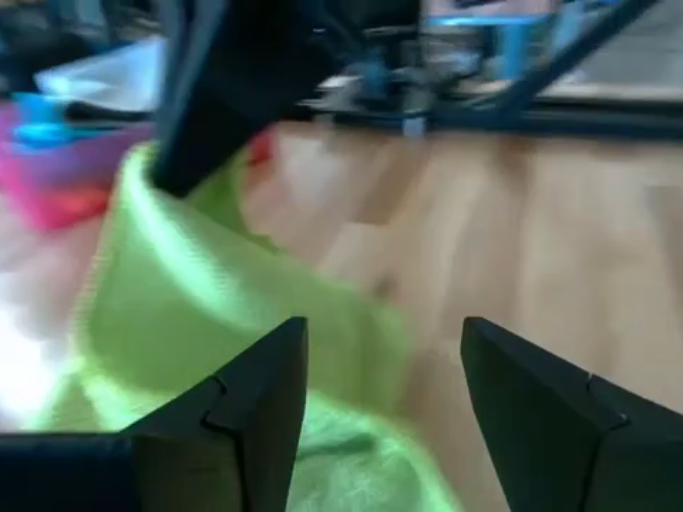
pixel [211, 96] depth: 15 cm
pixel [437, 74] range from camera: 52 cm
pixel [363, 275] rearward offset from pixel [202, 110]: 16 cm
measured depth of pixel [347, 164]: 45 cm
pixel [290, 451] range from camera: 9 cm
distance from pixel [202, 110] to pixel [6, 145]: 41 cm
